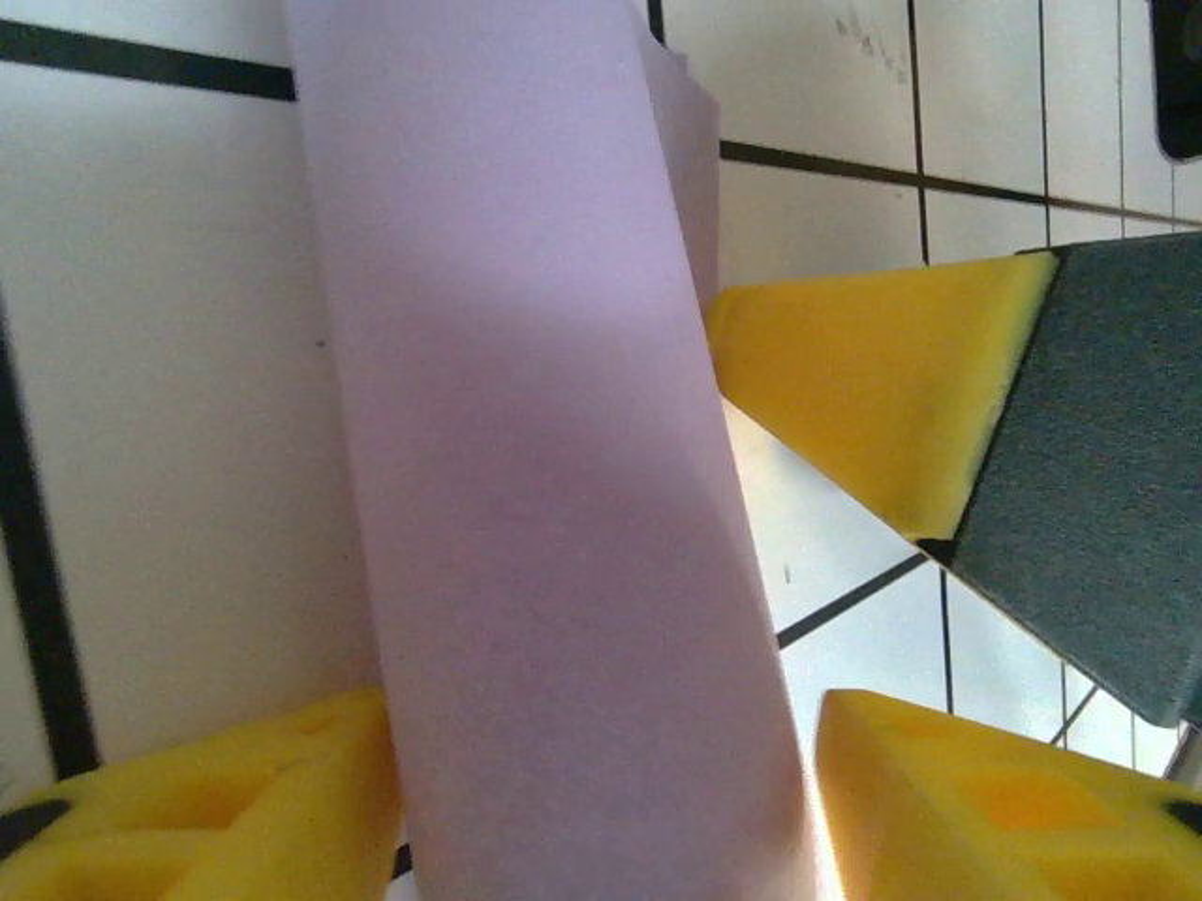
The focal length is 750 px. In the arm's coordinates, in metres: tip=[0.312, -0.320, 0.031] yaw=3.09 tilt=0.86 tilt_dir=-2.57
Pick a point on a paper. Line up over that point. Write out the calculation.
Paper: at (594, 731)
Going straight down, the gripper lands at: (608, 725)
Error right in the image ≈ -0.015 m
Error up in the image ≈ 0.006 m
Image right, in the arm's axes = (cos(yaw), sin(yaw)) = (cos(3.09), sin(3.09)) = (-0.999, 0.052)
Image up, in the arm's axes = (-sin(yaw), cos(yaw)) = (-0.052, -0.999)
Move = error right · image right + error up · image up = -0.015 · (-0.999, 0.052) + 0.006 · (-0.052, -0.999) = (0.015, -0.007) m
New position = tip + move = (0.312, -0.320) + (0.015, -0.007) = (0.327, -0.327) m
Length of the move = √(0.015² + (-0.007)²) = 0.017 m
Lined up before the move (within 0.02 m)? 0.017 < 0.02, so yes
